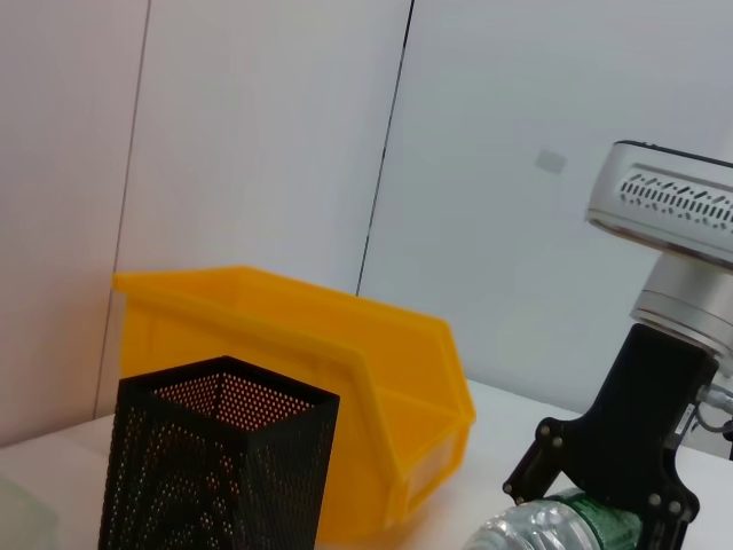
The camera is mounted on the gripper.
1. Which is farther away in this picture, the surface at <277, 486> or the surface at <246, 354>? Tell me briefly.
It would be the surface at <246, 354>.
2. So how far away from us is the surface at <205, 462> in this picture (centimetres)? Tell me briefly.
Close to 27.5 centimetres.
3. In the actual world, the surface at <407, 280> is how far from the surface at <277, 486> (centimetres)? Tell me briefly.
Close to 56.9 centimetres.
4. please estimate depth for the surface at <392, 284>
[centimetres] Tell me briefly.
Around 85.4 centimetres.
